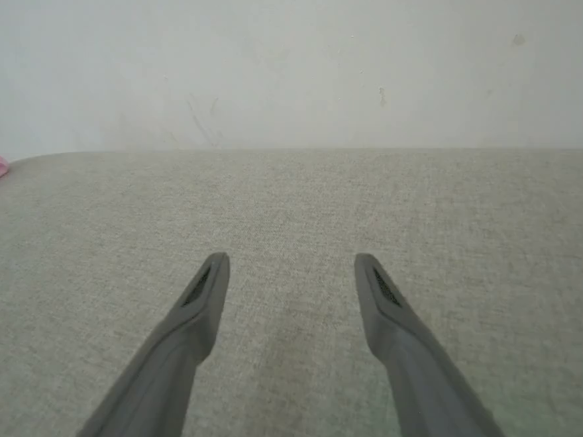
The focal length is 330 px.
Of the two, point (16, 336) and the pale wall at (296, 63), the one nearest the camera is point (16, 336).
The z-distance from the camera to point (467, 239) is 15.1 centimetres.
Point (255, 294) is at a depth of 14.3 centimetres.
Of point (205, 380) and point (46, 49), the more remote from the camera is point (46, 49).
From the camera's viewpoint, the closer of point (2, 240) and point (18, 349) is point (18, 349).
